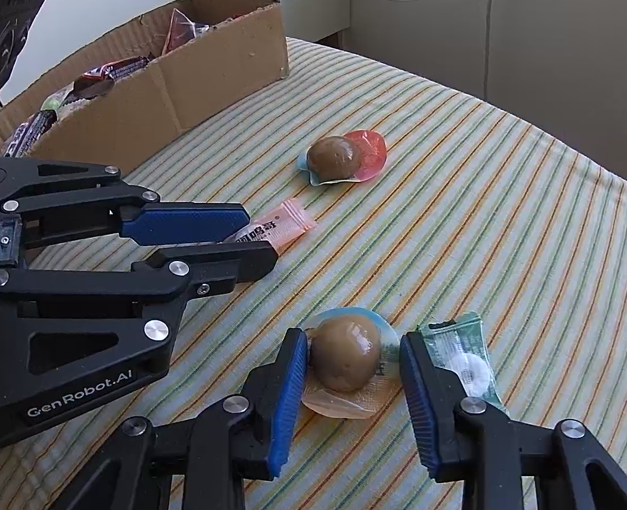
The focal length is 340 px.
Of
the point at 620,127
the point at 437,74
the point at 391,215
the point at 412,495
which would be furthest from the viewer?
the point at 437,74

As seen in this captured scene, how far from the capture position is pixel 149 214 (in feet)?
0.409

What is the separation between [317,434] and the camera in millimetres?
111

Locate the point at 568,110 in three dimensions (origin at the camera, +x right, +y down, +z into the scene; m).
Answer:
(0.393, -0.231, 0.391)

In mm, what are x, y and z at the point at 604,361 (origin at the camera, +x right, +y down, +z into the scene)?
(126, 48, 104)

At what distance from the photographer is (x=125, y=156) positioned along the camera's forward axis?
0.186 metres

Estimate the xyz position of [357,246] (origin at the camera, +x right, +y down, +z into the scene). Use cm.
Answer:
(1.9, -0.4, 15.1)

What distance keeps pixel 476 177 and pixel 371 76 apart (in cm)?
11.9

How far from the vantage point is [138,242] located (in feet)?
0.425

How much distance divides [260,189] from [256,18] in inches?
4.80

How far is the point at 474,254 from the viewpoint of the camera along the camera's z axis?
0.141 meters

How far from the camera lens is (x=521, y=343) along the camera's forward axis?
117 millimetres

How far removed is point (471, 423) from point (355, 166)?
13.1cm

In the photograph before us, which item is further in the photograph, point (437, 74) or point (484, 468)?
point (437, 74)

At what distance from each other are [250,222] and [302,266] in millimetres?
37

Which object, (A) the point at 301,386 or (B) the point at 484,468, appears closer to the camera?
(B) the point at 484,468

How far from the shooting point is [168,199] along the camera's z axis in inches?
7.12

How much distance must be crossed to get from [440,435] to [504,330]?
0.241 ft

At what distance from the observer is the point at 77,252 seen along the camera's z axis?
0.543 feet

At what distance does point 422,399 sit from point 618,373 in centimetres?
10.7

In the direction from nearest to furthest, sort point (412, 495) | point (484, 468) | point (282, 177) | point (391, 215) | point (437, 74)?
point (484, 468) < point (412, 495) < point (391, 215) < point (282, 177) < point (437, 74)

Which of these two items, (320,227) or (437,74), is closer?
(320,227)

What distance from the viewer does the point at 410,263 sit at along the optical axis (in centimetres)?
14.4
